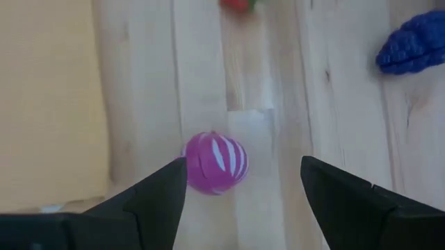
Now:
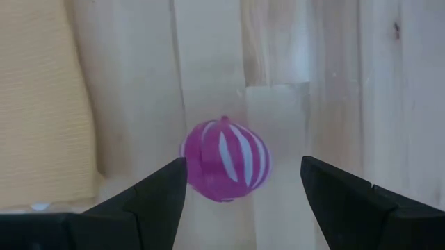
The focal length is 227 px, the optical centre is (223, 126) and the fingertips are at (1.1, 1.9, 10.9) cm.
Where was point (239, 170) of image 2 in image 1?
[228, 167]
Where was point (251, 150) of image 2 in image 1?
[234, 152]
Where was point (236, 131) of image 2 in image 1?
[224, 138]
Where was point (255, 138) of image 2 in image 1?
[237, 143]
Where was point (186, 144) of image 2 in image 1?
[187, 147]
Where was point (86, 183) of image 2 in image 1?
[99, 183]
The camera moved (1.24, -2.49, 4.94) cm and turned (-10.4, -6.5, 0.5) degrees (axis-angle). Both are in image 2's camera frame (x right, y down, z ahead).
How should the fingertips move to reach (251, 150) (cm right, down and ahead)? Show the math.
In image 1: (234, 152)
Lens distortion: small
Corrected for the turn = (234, 152) rotated by (10.4, 6.5, -0.5) degrees = (260, 110)
Disparity in y = 110 - 150 = -40 px
Pixels from centre = 110 - 126 = -16 px
Depth = (focal length * move down - pixels from centre * move ahead) / disparity = (227 * (-2.49) - (-16) * 4.94) / (-40) = (-565.23 - (-79.04)) / (-40) = -486.19 / (-40) = 12.2 cm
Right of the camera = (x - centre x) * depth / focal length = (251 - 223) * 12.2 / 227 = 1.5 cm
Down from the camera = (y - centre y) * depth / focal length = (150 - 126) * 12.2 / 227 = 1.3 cm
From the fingertips = (right, down, depth) - fingertips = (1.5, 1.3, 12.2) - (1.1, 1.9, 10.9) = (0.4, -0.6, 1.3) cm
Would closing now pinch that exact spot? maybe
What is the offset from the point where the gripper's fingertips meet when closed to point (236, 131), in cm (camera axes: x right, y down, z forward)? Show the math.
In image 1: (224, 138)
Lens distortion: small
Corrected for the turn = (224, 138) rotated by (10.4, 6.5, -0.5) degrees = (250, 96)
Disparity in y = 96 - 131 = -35 px
Pixels from centre = 96 - 126 = -30 px
Depth = (focal length * move down - pixels from centre * move ahead) / disparity = (227 * (-2.49) - (-30) * 4.94) / (-35) = (-565.23 - (-148.2)) / (-35) = -417.03 / (-35) = 11.9 cm
Right of the camera = (x - centre x) * depth / focal length = (236 - 223) * 11.9 / 227 = 0.7 cm
Down from the camera = (y - centre y) * depth / focal length = (131 - 126) * 11.9 / 227 = 0.3 cm
From the fingertips = (right, down, depth) - fingertips = (0.7, 0.3, 11.9) - (1.1, 1.9, 10.9) = (-0.4, -1.6, 1.0) cm
Would closing now pinch that exact spot? maybe
